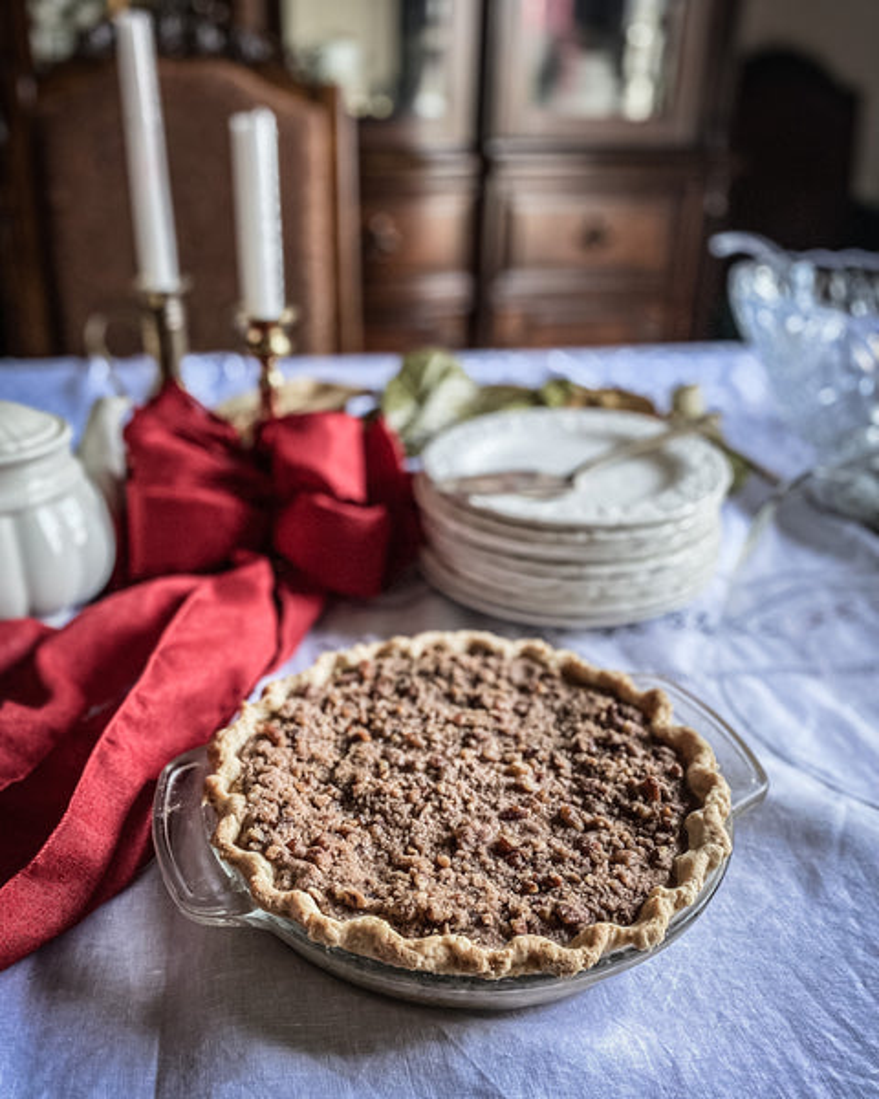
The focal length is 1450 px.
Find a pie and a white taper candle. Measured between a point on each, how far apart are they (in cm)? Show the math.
Pie: at (469, 805), depth ≈ 74.3 cm
White taper candle: at (145, 154), depth ≈ 100.2 cm
Difference across the image ≈ 45.8 cm
Depth difference = 100.2 − 74.3 = 25.9 cm
Total distance = √(difference across the image² + depth difference²) = √(45.8² + 25.9²) = 52.6 cm
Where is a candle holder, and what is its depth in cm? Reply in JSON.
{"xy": [270, 354], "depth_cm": 96.9}
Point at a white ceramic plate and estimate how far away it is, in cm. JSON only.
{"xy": [572, 446], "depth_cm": 101.5}
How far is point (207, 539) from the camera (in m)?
0.926
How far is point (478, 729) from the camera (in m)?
0.787
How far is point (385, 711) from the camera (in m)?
0.799
